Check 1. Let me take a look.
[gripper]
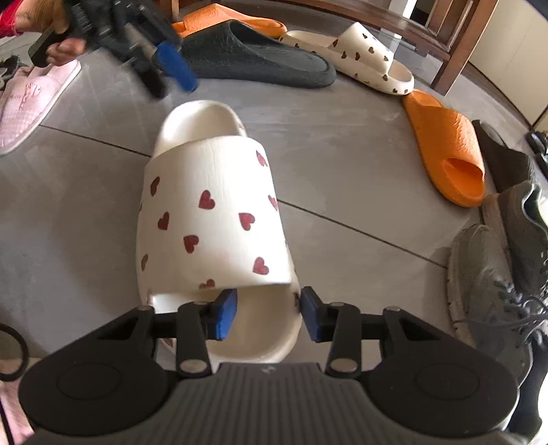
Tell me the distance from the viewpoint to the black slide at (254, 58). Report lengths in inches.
11.7 inches
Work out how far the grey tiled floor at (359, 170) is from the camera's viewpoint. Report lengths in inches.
10.5 inches
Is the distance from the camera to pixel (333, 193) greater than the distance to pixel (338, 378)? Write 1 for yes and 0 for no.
1
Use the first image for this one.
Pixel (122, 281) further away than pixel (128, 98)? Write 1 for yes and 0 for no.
0
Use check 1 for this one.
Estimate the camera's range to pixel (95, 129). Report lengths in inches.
10.4 inches
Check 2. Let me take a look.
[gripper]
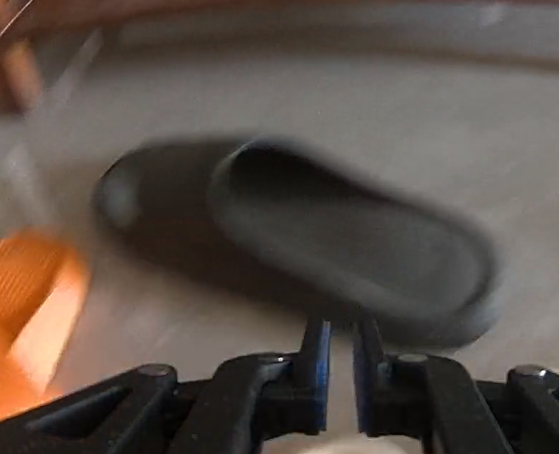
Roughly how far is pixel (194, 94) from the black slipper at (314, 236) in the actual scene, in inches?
9.3 inches
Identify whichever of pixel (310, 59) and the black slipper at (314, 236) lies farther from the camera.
pixel (310, 59)
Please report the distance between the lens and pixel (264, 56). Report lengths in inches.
20.6 inches
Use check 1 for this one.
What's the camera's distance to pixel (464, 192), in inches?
9.9 inches
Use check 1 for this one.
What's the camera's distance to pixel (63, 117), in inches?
10.7 inches
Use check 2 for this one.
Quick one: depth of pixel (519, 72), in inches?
18.4 inches
